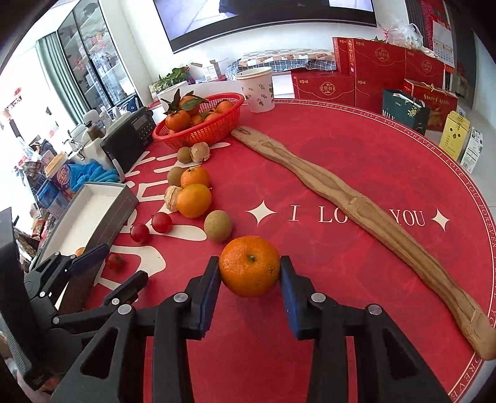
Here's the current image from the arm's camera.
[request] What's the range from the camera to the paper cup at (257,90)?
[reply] I'd say 29.7 cm.
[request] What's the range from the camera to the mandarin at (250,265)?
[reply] I'd say 10.3 cm.
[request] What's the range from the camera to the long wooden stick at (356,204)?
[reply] I'd say 15.1 cm.
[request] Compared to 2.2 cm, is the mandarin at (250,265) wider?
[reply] Yes
